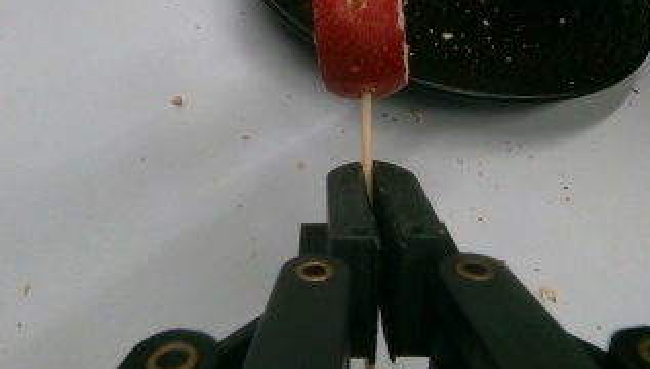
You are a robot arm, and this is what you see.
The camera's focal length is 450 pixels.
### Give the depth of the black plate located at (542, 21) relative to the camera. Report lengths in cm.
22.0

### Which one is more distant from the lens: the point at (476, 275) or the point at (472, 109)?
point at (472, 109)

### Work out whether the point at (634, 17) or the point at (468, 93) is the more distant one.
point at (634, 17)

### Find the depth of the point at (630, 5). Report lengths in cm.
22.1

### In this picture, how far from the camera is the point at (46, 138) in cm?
15.8

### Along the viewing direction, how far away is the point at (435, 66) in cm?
18.2

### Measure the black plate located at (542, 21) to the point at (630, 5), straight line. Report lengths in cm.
4.6

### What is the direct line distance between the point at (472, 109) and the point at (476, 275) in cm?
14.0

